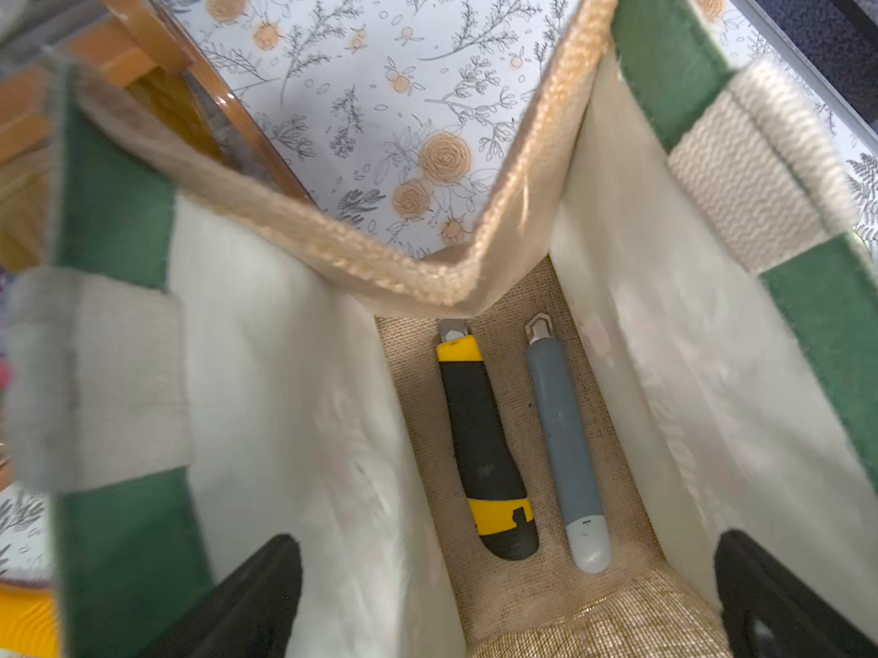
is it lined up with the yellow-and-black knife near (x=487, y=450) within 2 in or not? No
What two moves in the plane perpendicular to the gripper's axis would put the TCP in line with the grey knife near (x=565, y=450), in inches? Right 1.8 in; down 5.2 in
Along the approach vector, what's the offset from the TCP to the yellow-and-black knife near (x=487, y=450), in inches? ~6.3 in
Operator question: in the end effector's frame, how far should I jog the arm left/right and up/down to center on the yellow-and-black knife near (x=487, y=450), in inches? Left 0.4 in; down 5.0 in
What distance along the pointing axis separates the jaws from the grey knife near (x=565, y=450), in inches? ~6.6 in
